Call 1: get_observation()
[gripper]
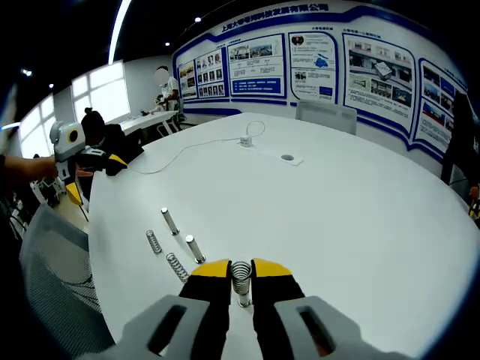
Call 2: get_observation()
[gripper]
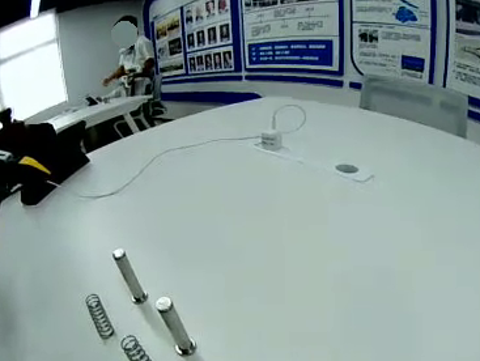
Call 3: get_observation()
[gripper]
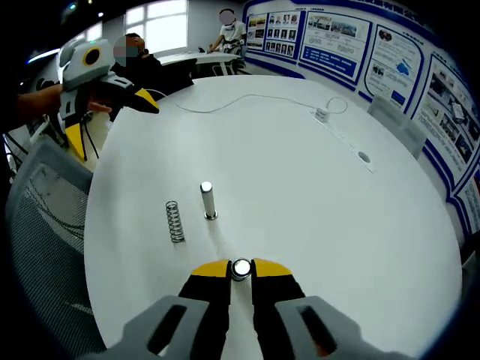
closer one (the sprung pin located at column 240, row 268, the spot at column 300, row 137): The sprung pin located at column 240, row 268
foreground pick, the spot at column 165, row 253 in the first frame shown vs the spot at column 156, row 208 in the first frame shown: The spot at column 165, row 253 in the first frame shown
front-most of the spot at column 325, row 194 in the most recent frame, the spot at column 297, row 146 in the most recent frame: The spot at column 325, row 194 in the most recent frame
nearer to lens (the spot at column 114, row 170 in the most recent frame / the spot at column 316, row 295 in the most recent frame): The spot at column 316, row 295 in the most recent frame
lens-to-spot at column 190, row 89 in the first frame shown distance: 341 centimeters
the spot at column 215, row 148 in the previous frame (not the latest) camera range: 62 centimeters
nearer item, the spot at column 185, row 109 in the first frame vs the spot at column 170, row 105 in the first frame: The spot at column 170, row 105 in the first frame
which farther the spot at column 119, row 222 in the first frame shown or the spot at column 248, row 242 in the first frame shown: The spot at column 119, row 222 in the first frame shown
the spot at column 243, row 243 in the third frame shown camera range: 17 centimeters
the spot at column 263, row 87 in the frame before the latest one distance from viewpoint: 283 centimeters
